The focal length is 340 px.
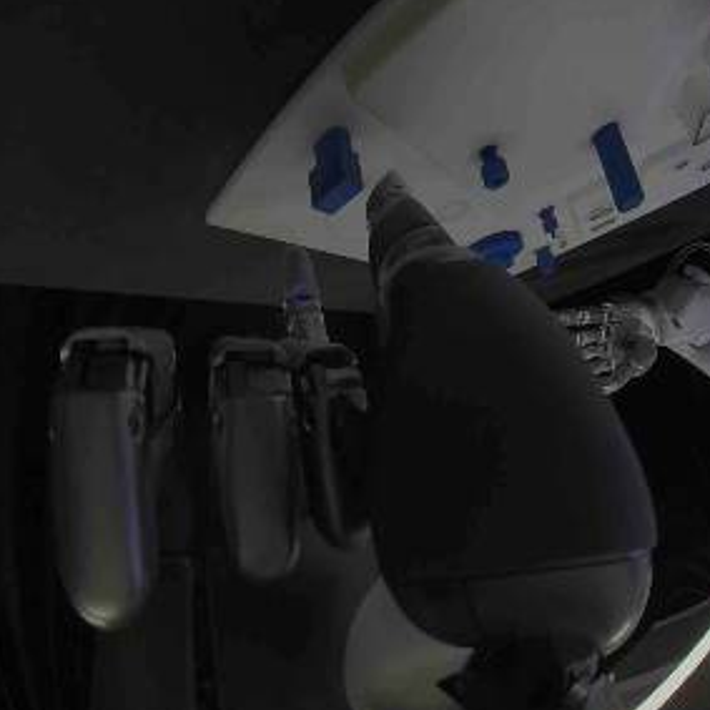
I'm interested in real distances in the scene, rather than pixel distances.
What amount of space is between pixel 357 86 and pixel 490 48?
0.159 feet

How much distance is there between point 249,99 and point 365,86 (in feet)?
0.175

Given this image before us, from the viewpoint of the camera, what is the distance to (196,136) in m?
0.130

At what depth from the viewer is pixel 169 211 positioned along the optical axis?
0.171m

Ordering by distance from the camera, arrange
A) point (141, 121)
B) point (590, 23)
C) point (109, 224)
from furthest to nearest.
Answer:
point (109, 224), point (141, 121), point (590, 23)

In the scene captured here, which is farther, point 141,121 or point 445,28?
point 141,121

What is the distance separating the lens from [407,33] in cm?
8.4

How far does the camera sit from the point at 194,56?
9.5 centimetres

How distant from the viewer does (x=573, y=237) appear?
312 mm

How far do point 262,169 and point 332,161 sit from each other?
0.041 m

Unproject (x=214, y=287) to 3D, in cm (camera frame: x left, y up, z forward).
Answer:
(12.1, 4.4, 27.1)

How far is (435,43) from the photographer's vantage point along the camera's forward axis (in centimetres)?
8.6

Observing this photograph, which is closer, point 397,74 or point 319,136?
point 397,74

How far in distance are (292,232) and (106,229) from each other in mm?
121

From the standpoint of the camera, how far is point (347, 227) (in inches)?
8.68

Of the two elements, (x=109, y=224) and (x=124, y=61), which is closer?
(x=124, y=61)

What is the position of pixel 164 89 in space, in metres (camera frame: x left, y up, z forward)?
(0.078, 0.081, 0.103)

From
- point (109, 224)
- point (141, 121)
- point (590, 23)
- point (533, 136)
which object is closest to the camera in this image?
point (590, 23)

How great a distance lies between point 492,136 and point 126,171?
0.590ft

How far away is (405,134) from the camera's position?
4.90 inches

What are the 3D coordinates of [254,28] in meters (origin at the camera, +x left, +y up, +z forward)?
(0.037, 0.090, 0.092)

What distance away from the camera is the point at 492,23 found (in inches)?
3.13

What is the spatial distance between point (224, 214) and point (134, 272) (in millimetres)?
100
